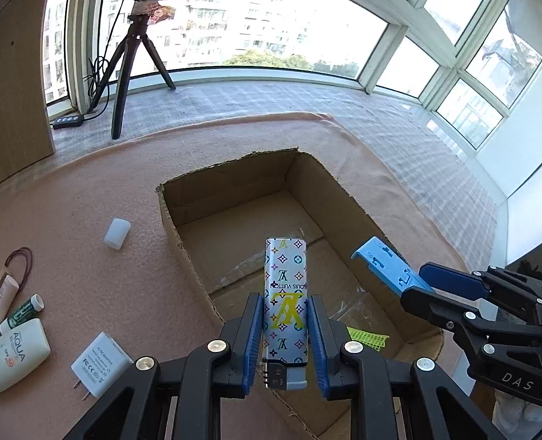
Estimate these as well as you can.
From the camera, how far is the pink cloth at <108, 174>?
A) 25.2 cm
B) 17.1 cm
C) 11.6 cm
A
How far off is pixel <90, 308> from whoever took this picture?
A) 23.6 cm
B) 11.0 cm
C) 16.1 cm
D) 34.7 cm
C
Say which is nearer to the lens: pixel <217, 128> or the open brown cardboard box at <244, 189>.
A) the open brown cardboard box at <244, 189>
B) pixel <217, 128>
A
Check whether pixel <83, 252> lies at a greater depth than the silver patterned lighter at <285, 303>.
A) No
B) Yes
B
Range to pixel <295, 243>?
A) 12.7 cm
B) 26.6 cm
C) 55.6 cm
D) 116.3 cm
A
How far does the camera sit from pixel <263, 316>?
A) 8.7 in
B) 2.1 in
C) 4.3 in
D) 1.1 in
C
